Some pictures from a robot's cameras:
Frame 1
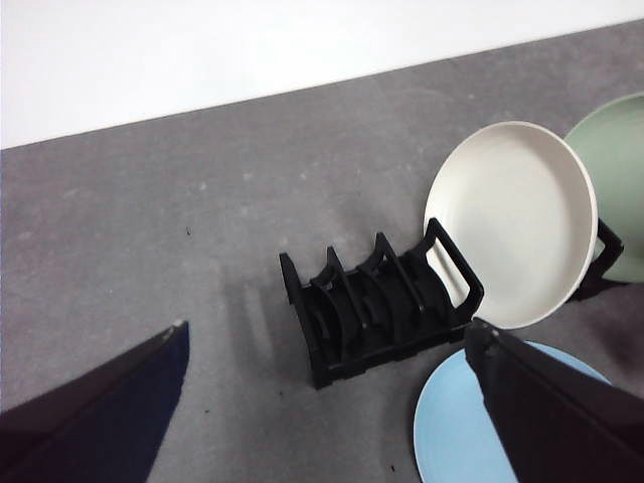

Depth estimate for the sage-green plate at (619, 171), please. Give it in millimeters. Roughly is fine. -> ~513 mm.
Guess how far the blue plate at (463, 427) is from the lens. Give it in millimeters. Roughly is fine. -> ~425 mm.
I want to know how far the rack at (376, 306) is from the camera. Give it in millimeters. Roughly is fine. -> ~497 mm.
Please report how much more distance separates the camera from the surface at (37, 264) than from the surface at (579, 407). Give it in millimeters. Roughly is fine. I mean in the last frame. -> ~497 mm.
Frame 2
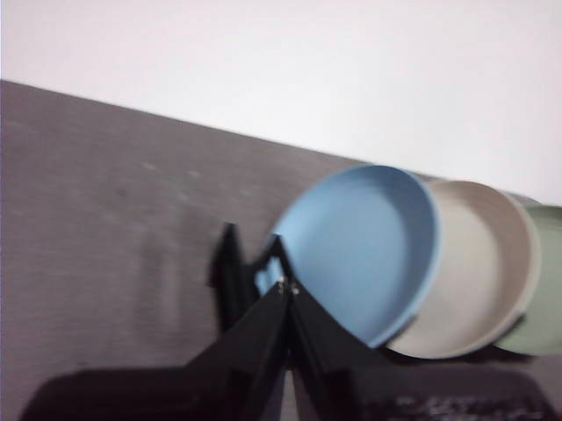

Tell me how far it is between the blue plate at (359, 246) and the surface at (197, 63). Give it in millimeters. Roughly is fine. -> ~477 mm.
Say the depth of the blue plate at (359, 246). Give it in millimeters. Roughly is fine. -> ~402 mm.
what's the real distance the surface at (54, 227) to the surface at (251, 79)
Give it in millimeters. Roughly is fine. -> ~452 mm.
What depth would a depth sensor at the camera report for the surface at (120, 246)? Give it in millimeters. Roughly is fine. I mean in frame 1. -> ~594 mm.
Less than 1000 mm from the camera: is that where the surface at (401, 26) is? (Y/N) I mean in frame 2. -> Y.
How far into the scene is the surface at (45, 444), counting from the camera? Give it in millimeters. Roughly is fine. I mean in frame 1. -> ~73 mm.
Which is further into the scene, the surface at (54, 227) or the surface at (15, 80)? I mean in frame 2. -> The surface at (15, 80).
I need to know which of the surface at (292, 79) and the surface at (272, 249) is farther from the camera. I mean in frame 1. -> The surface at (292, 79).
